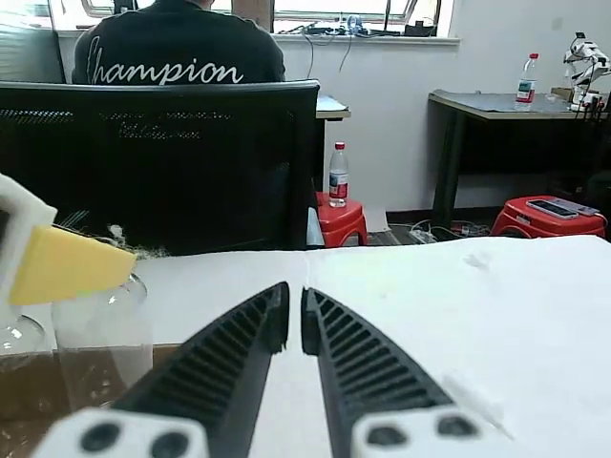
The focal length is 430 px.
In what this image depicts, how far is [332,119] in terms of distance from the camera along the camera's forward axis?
1683mm

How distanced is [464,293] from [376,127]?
1.846 metres

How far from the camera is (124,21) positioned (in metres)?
0.822

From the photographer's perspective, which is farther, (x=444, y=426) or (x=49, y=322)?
(x=49, y=322)

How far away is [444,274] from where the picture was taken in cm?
45.6

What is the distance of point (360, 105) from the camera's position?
2106mm

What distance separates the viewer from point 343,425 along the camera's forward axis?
81 millimetres

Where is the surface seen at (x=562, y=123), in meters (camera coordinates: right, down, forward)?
(1.225, -0.521, 2.128)

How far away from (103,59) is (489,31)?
187.3 cm

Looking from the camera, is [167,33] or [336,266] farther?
[167,33]

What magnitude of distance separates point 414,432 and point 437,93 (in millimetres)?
2215

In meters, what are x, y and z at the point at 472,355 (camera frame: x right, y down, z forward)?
(0.125, 0.099, 0.341)

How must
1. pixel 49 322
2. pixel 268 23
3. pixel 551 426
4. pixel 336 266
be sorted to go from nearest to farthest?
pixel 551 426 → pixel 49 322 → pixel 336 266 → pixel 268 23

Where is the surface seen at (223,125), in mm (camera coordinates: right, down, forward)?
(-112, -130, 539)

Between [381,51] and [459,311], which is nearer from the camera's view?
[459,311]

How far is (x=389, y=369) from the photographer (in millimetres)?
97

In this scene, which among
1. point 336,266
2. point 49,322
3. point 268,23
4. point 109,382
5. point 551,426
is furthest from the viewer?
point 268,23

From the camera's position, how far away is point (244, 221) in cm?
67.3

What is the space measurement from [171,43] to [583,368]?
0.807 meters

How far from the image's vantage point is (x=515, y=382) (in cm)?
31.6

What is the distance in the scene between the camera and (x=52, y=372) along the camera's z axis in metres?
0.228

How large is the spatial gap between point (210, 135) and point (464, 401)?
1.380 ft

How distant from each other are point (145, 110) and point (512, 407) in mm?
463
